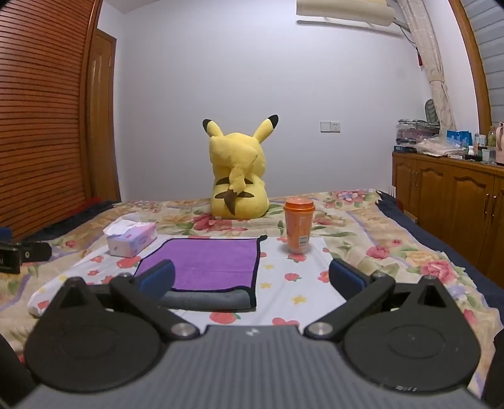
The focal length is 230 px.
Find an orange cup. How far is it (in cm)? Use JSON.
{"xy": [300, 209], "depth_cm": 56.0}
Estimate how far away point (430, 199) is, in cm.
124.6
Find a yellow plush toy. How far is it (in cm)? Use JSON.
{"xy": [237, 155], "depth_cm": 86.3}
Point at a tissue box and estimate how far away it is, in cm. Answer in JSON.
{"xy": [126, 244], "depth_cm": 56.3}
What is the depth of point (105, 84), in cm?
162.3
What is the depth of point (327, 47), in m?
1.588
